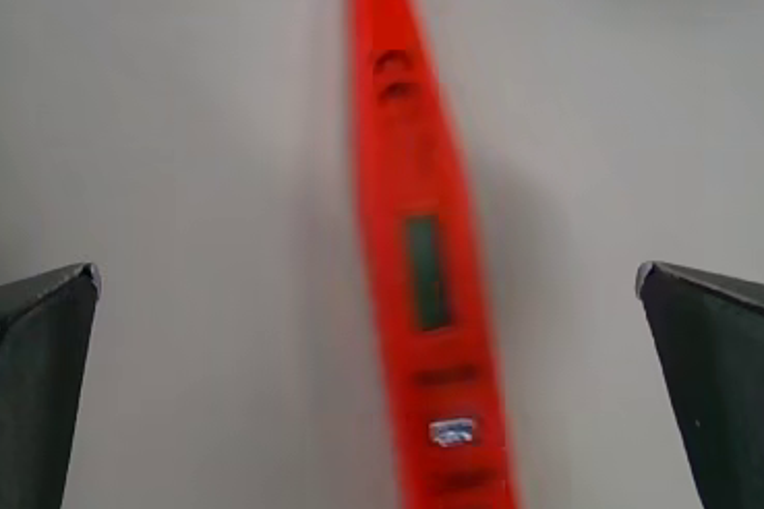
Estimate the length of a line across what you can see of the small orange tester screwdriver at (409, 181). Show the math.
Actual size ≈ 1.6 cm
Edge pixels: (358, 189), (462, 173)
Apparent size = √((462 - 358)² + (189 - 173)²) = 105 px
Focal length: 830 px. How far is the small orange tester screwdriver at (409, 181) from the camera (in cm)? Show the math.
Depth = focal length × actual size / apparent size = 830 × 1.6 / 105 = 12.6 cm
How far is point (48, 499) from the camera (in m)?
0.085
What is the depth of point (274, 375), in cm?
12.9
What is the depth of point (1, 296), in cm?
8.4
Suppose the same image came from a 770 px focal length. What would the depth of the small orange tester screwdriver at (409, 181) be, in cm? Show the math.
Depth = focal length × actual size / apparent size = 770 × 1.6 / 105 = 11.7 cm
